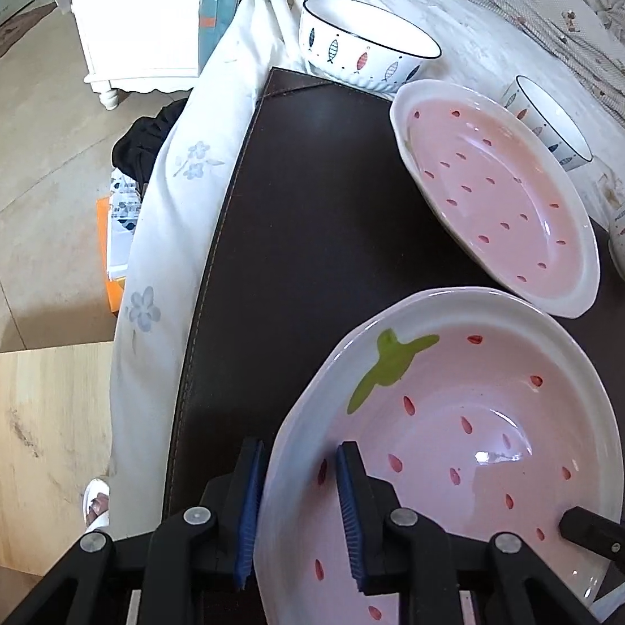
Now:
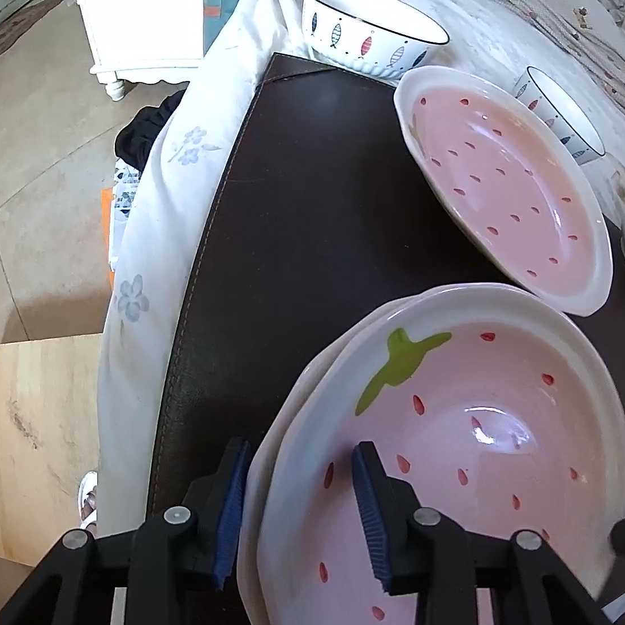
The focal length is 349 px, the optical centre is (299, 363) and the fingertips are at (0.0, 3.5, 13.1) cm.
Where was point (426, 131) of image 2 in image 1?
[419, 143]
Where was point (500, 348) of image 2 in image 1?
[487, 350]
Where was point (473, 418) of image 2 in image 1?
[463, 418]
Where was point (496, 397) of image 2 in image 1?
[485, 397]
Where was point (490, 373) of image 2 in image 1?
[478, 374]
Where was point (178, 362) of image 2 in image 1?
[191, 369]
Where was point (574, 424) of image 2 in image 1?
[563, 423]
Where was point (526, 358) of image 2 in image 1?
[513, 360]
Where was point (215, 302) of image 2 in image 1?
[224, 312]
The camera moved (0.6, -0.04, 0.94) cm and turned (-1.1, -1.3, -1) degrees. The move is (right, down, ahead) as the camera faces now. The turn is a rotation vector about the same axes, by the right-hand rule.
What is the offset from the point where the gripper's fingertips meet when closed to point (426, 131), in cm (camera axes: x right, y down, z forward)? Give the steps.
Match in image 1: (419, 143)
Lens distortion: too large to triangulate
Estimated depth ≈ 17.4 cm
Right of the camera ≈ 8.0 cm
Down from the camera ≈ -14.7 cm
Offset = (right, down, depth) - fingertips = (8.0, -14.7, 17.4) - (0.0, 3.5, 13.1) = (8.0, -18.2, 4.3) cm
Between the fingers? no
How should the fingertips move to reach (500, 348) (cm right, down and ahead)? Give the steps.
Match in image 1: (487, 350)
Lens distortion: too large to triangulate
Estimated depth ≈ 13.7 cm
Right of the camera ≈ 9.0 cm
Down from the camera ≈ -0.7 cm
Offset = (right, down, depth) - fingertips = (9.0, -0.7, 13.7) - (0.0, 3.5, 13.1) = (9.0, -4.2, 0.6) cm
Between the fingers? no
